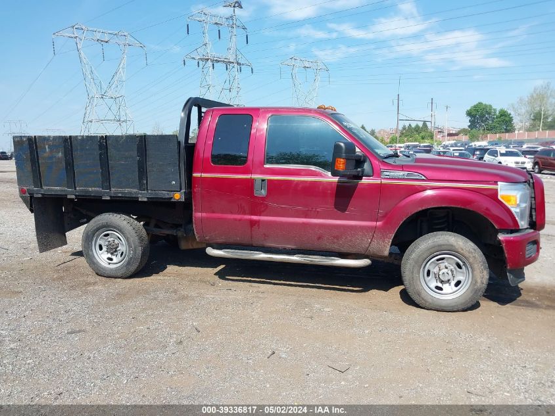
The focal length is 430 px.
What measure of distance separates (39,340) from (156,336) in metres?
1.05

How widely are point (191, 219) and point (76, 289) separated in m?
1.64

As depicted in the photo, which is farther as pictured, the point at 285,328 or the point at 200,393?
the point at 285,328

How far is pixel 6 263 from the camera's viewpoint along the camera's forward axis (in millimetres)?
6474

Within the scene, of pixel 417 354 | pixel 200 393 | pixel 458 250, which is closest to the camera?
pixel 200 393

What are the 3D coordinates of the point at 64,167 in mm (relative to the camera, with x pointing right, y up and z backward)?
(-2775, 532, -5646)

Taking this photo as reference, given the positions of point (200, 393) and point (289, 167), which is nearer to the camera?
point (200, 393)

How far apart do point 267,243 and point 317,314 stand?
106 centimetres

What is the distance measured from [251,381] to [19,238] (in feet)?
22.1

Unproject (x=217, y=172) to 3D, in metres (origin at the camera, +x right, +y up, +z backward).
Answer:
(-0.71, 0.42, -5.10)

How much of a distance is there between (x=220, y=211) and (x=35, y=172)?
2649 millimetres

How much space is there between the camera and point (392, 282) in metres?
5.58

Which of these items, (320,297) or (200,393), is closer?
(200,393)

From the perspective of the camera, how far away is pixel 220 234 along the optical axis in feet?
17.2

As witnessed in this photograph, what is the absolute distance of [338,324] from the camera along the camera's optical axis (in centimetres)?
425

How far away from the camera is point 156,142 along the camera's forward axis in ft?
17.4

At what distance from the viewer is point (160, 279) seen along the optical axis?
18.8ft

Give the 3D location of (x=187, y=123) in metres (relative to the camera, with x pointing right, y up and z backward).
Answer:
(-1.13, 1.06, -5.43)

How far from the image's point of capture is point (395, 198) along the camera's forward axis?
4.56 metres

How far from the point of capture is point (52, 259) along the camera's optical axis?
6728 millimetres

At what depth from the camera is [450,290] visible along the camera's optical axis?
453cm

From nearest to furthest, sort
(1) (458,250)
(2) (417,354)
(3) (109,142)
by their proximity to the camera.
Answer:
1. (2) (417,354)
2. (1) (458,250)
3. (3) (109,142)

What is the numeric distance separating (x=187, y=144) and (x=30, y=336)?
2.72 m
